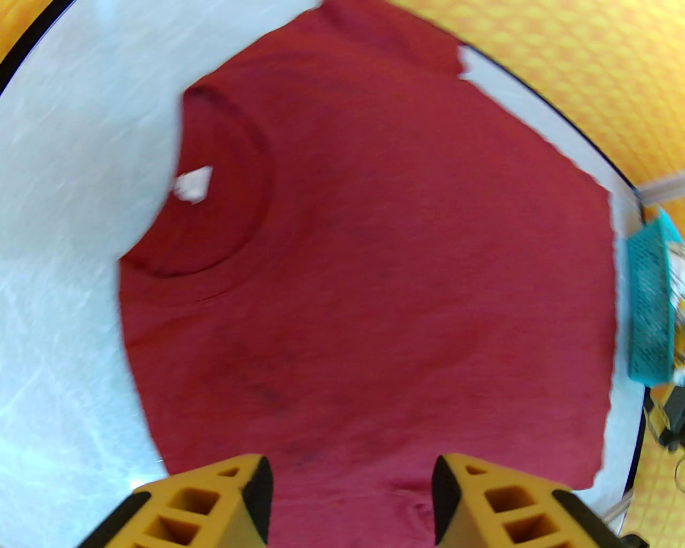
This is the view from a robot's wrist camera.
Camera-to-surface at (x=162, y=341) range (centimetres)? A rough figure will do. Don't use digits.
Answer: twenty-two centimetres
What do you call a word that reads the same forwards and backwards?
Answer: A palindrome
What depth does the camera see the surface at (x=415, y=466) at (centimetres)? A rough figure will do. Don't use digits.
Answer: twenty-seven centimetres
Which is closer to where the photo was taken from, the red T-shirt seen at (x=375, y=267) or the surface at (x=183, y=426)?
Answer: the surface at (x=183, y=426)
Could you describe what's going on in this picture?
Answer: A dark red T-shirt is spread out on a pale, shiny surface, seen from above. Two yellow gripper fingers with black tips reach in from the bottom edge. Bright yellow patterned material lies around the edges, and a turquoise basket sits at the right.
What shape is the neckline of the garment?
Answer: Round
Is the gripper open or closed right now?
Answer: The gripper is open.
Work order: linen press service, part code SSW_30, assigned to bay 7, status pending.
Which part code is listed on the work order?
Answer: The part code is SSW_30.
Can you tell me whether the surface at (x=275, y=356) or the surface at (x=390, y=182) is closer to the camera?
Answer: the surface at (x=275, y=356)
